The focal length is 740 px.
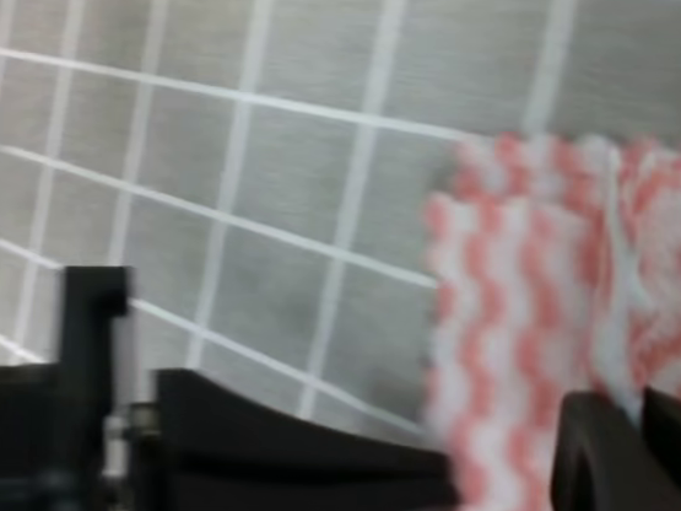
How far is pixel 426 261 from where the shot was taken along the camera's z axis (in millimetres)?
197

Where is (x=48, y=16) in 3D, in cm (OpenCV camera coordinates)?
(-11.5, -9.4, 29.9)

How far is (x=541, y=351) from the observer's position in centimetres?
17.8

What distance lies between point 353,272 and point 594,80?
0.08 m

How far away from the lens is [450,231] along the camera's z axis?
193mm

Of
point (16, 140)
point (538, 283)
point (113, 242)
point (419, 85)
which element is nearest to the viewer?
point (538, 283)

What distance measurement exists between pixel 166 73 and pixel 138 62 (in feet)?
0.05

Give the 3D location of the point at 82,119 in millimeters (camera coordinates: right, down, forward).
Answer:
(-97, -51, 283)

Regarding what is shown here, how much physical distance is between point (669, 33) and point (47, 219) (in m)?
0.23

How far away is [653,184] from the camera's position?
0.542 ft

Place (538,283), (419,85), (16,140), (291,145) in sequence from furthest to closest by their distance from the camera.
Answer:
(16,140) > (291,145) > (419,85) > (538,283)

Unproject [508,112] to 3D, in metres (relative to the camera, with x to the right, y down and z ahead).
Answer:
(0.041, -0.035, 0.187)

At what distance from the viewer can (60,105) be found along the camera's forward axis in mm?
291

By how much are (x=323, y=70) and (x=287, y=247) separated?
5.3 cm

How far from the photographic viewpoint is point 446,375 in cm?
19.1

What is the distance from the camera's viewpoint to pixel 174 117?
0.26 meters

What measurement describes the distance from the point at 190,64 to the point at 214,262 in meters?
0.07

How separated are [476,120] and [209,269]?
10.0cm

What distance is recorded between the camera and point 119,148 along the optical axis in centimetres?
27.0

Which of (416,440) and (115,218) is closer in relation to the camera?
(416,440)

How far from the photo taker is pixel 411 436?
0.20 metres

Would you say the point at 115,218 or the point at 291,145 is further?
the point at 115,218

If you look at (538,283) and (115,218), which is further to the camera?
(115,218)
